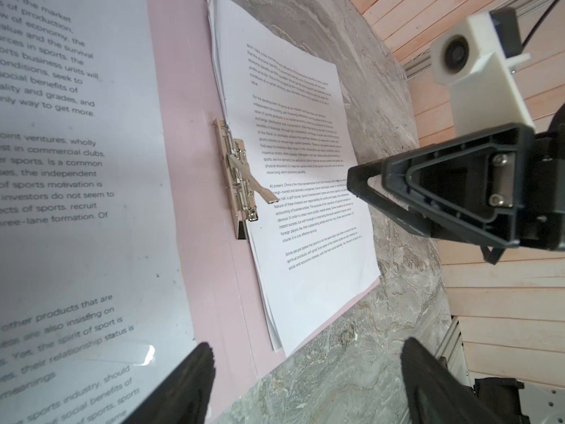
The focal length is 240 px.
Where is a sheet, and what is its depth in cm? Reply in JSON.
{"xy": [279, 87], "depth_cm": 26.7}
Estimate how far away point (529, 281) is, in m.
0.615
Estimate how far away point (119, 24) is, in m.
0.160
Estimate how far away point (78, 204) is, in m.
0.130
